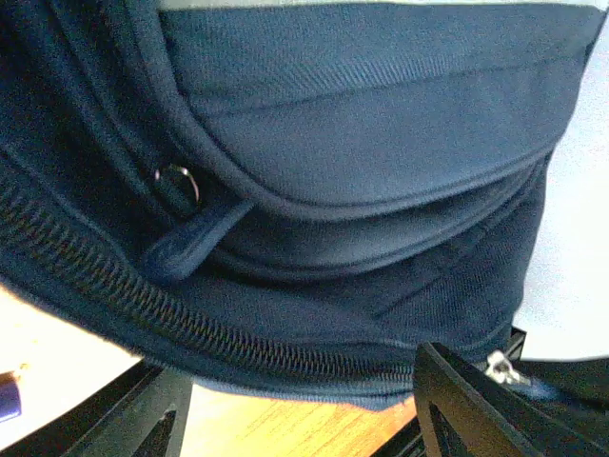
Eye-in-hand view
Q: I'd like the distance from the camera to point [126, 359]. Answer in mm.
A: 155
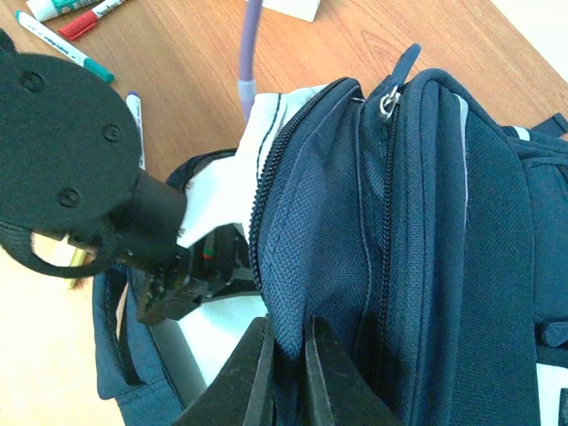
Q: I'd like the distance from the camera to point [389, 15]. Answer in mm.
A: 435
